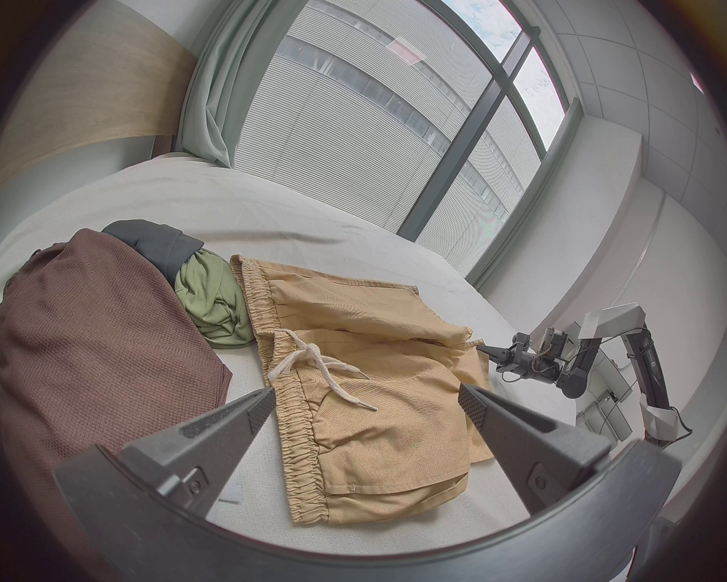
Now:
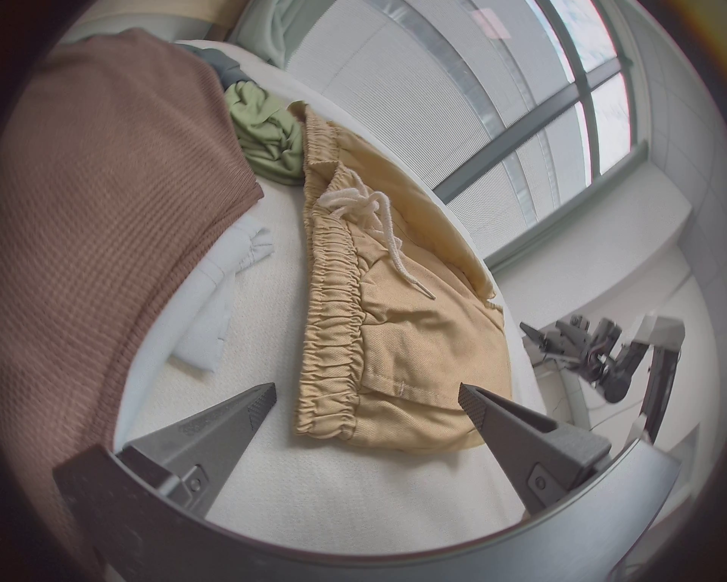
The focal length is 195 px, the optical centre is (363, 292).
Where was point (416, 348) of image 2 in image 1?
[359, 460]
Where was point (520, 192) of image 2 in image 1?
[483, 193]
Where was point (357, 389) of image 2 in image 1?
[323, 494]
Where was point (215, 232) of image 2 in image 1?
hidden
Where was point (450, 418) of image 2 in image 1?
[397, 497]
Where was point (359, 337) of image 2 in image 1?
[317, 464]
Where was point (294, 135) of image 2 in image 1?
[239, 307]
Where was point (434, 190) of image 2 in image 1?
[401, 229]
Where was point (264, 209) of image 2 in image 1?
[236, 383]
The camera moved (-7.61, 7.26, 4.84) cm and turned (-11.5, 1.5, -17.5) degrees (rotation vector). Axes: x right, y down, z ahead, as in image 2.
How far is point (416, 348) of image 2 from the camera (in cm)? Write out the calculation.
Match in image 1: (359, 460)
Lens distortion: too large to triangulate
Depth by eye ≈ 11.2 cm
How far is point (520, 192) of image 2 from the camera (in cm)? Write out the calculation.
Match in image 1: (483, 193)
Lens distortion: too large to triangulate
Depth by eye ≈ 119.4 cm
